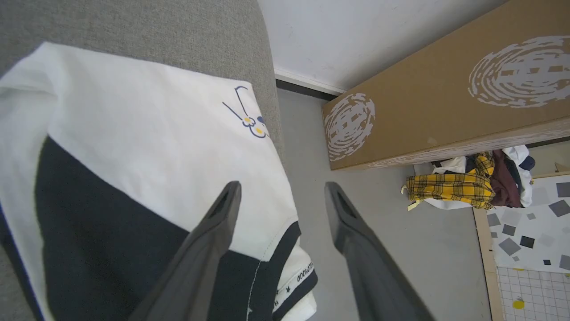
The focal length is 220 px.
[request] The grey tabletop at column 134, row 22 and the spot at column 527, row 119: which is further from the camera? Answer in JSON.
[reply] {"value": "spot at column 527, row 119"}
